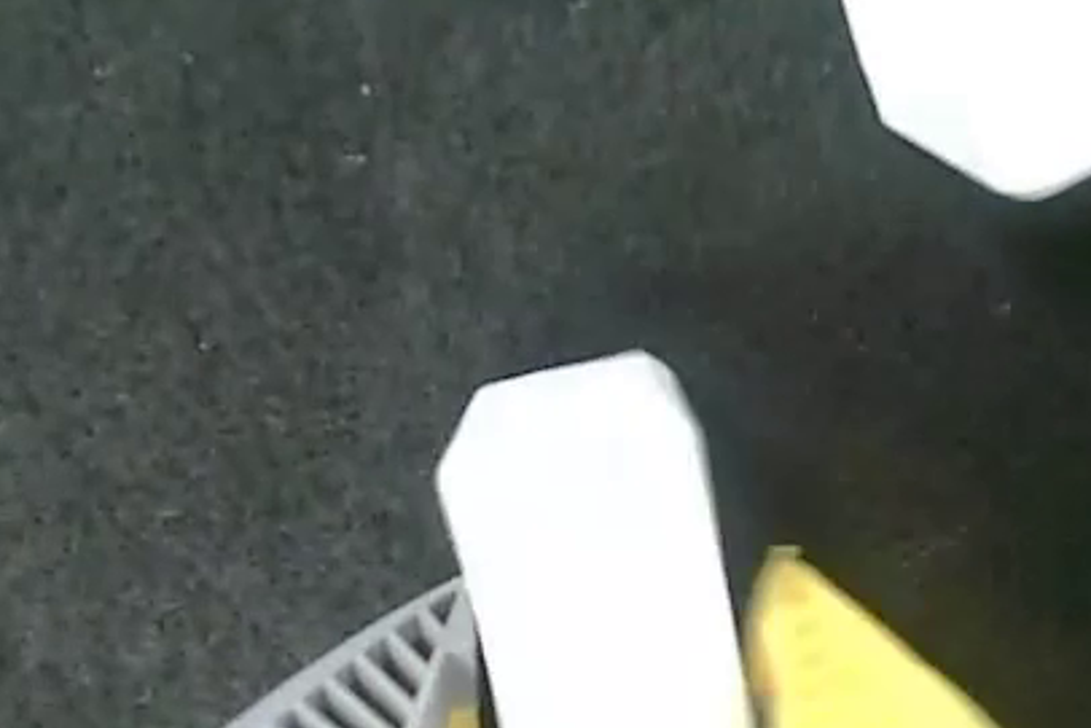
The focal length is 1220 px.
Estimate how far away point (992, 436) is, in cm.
12.6
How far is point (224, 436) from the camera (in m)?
0.130
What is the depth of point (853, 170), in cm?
12.3
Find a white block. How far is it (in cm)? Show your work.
Location: (571, 476)
Endpoints: (494, 696), (735, 641)
Size in pixels = sqrt((735 - 494)^2 + (696 - 641)^2) = 247 px
Actual size ≈ 2.1 cm
Distance from the camera = focal length * actual size / size in pixels = 1220 * 2.1 / 247 = 10.4 cm
